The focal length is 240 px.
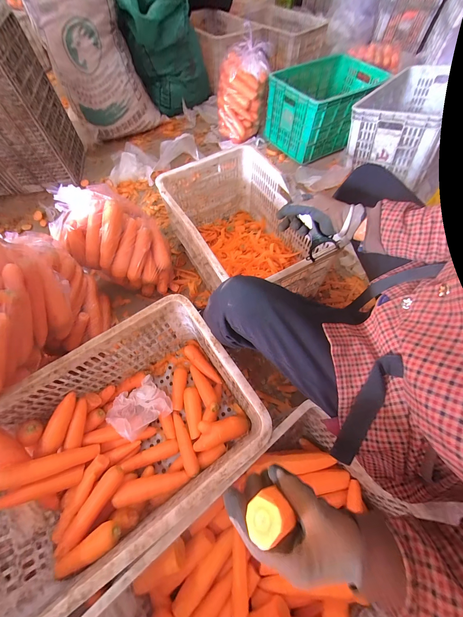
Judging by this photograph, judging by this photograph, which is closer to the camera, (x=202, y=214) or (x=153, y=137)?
(x=202, y=214)

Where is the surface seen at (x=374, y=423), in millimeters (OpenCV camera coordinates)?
(207, 167, 349)

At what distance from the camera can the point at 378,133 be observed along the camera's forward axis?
37.19 inches

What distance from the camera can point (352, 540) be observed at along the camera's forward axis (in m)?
0.23

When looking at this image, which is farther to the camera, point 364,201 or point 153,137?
point 153,137

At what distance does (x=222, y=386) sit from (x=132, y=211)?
618mm

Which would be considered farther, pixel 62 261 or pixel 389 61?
pixel 389 61

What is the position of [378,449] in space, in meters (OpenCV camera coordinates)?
(0.209, 0.200, 0.341)

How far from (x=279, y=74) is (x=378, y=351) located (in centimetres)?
138.3

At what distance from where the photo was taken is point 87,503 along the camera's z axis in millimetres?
508

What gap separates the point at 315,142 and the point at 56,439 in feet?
4.72

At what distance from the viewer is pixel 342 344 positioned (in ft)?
1.24

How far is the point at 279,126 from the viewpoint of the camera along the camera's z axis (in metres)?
1.19

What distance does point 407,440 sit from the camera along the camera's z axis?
0.32 meters

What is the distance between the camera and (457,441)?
0.21m

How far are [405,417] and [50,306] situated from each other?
690mm

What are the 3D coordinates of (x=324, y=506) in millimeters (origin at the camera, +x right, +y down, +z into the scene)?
(94, 201, 245)

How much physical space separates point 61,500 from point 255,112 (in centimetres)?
161.6

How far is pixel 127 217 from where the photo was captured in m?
0.74

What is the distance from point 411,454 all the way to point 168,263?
0.77m

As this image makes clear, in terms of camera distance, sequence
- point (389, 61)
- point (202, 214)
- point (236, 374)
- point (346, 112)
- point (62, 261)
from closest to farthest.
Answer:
point (236, 374) → point (62, 261) → point (202, 214) → point (346, 112) → point (389, 61)

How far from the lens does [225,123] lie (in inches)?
49.73

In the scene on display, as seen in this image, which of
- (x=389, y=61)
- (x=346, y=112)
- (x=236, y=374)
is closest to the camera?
(x=236, y=374)
